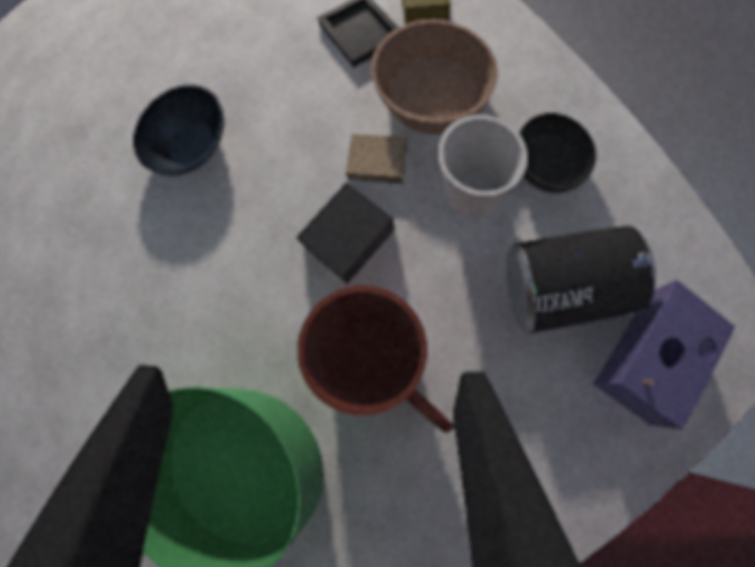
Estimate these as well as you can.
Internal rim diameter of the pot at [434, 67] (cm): 10.9 centimetres
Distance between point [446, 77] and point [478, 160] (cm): 10.3 centimetres
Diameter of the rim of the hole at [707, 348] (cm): 1.9 centimetres
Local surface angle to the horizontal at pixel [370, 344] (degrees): 0 deg
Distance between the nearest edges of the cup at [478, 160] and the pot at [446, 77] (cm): 2.1 centimetres
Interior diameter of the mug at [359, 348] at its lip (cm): 7.9 centimetres
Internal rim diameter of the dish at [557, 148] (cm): 7.3 centimetres
